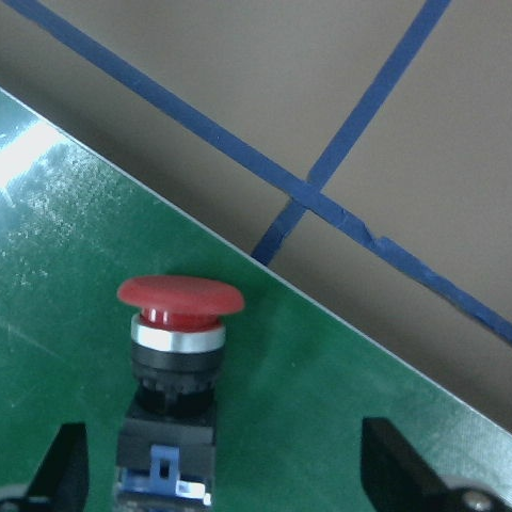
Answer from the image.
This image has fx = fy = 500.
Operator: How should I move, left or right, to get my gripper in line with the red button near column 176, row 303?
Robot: Left.
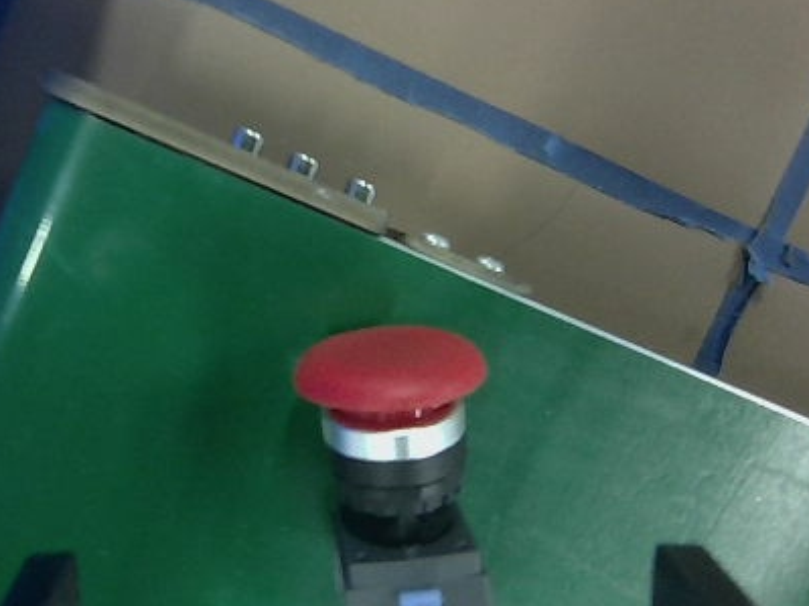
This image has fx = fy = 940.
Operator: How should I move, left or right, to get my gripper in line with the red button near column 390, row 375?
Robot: Right.
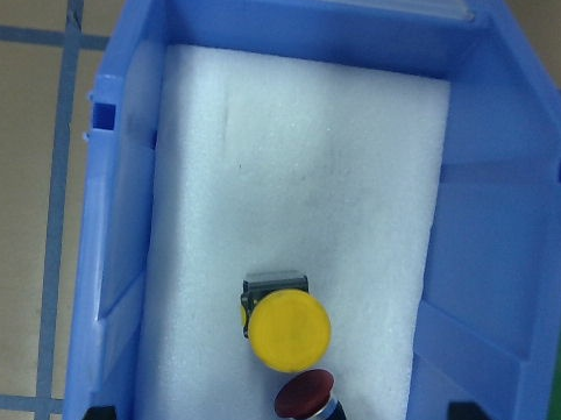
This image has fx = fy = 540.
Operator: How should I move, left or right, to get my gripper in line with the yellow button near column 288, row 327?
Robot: Right.
